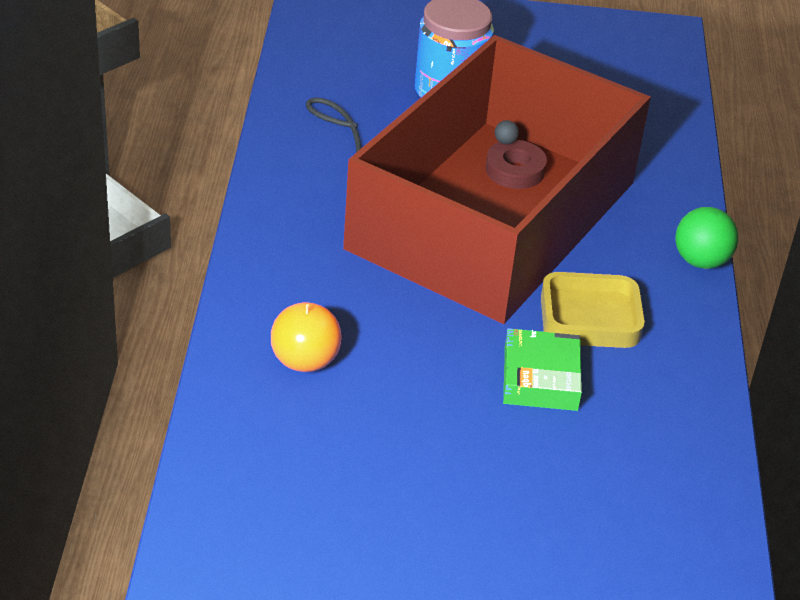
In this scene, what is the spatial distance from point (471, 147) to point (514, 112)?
65 millimetres

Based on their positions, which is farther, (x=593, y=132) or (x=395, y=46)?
(x=395, y=46)

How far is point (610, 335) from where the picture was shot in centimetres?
166.2

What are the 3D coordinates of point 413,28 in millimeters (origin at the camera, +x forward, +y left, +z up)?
(2099, -17, 348)

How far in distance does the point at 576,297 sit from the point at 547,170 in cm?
22.0

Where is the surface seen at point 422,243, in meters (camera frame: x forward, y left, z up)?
(1.688, -0.023, 0.058)

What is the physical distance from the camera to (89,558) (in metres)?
2.38

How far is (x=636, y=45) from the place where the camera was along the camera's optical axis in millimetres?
2105

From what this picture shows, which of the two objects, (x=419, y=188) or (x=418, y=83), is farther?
(x=418, y=83)

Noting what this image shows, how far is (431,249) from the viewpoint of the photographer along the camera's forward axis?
168.6 centimetres

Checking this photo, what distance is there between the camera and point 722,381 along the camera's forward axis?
5.399 ft

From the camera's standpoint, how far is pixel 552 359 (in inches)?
63.50

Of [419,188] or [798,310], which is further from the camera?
[798,310]

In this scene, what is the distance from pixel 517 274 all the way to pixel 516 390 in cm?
13.4

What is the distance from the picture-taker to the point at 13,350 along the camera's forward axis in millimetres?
1968

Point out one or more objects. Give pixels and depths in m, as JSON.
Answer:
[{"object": "jar", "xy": [449, 38], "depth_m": 1.902}]

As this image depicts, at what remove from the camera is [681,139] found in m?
1.96

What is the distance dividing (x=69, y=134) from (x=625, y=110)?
0.76 m
